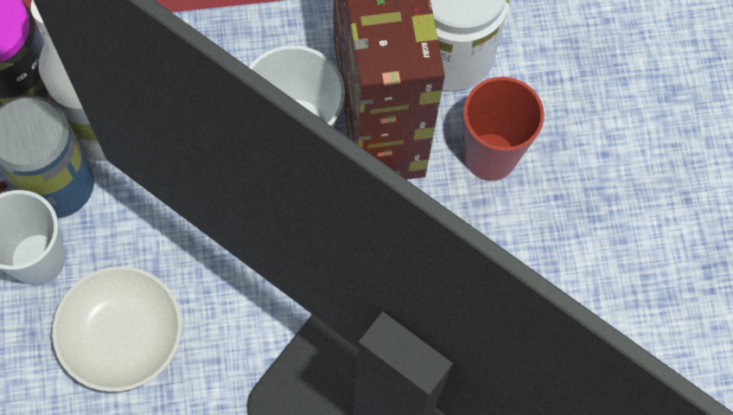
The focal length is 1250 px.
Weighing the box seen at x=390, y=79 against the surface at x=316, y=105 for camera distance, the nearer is the box seen at x=390, y=79.
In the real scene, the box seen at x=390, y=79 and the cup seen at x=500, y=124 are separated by 22.0cm, point to point.
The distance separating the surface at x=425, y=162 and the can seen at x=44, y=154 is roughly 32.2cm.
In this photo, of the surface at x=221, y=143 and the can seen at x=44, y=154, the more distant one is the can seen at x=44, y=154.
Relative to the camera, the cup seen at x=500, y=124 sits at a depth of 111.9cm.
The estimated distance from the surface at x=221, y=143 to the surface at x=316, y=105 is 41.5cm.
